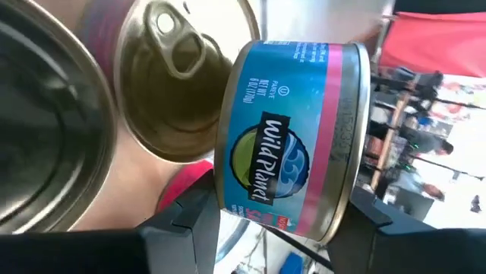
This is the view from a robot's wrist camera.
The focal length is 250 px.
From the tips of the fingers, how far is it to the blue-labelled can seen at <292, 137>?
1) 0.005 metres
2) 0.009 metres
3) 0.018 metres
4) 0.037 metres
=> 4
